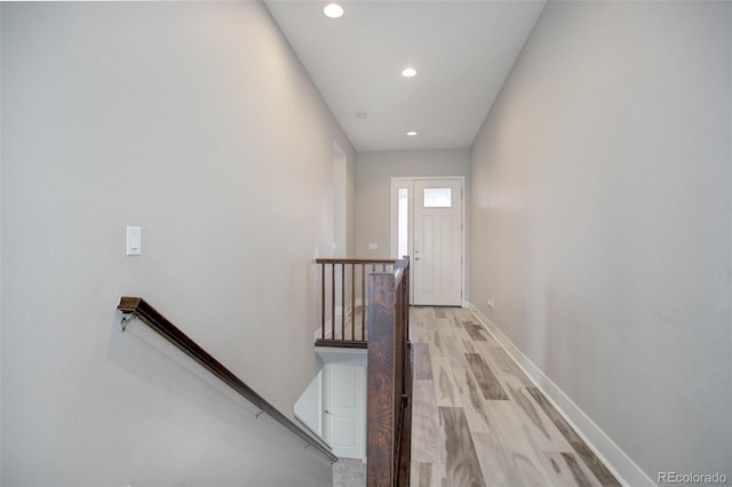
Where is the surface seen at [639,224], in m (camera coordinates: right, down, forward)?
(1.19, -0.08, 1.54)

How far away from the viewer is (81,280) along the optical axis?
1.21 metres

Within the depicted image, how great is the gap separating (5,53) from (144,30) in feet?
1.91

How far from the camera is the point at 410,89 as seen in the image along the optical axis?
3.95 meters

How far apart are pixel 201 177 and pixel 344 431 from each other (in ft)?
15.0

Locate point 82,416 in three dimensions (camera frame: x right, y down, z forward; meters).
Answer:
(-0.95, 0.58, 1.19)

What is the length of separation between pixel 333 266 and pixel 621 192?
8.65 ft

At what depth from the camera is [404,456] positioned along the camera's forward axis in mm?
1753

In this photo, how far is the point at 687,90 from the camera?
4.22 feet

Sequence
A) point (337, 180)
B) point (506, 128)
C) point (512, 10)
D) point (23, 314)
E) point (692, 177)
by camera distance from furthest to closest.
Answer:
point (337, 180)
point (506, 128)
point (512, 10)
point (692, 177)
point (23, 314)

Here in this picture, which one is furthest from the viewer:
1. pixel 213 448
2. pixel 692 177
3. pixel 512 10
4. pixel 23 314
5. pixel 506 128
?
pixel 506 128

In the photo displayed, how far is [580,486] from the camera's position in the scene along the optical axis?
1.65 m

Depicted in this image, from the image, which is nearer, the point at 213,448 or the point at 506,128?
the point at 213,448

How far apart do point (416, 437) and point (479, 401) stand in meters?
0.66

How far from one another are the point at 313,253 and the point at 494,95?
8.94 feet

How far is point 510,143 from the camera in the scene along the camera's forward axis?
11.7ft

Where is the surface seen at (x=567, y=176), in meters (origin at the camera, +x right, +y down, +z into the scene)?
(1.27, -0.42, 2.24)

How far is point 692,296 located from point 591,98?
1.18 meters

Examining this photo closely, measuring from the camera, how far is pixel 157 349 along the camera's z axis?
151cm

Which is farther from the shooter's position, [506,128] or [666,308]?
[506,128]

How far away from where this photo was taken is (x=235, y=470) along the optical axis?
2.02 meters

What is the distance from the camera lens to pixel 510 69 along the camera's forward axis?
3465 millimetres

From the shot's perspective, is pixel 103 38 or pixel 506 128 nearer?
pixel 103 38
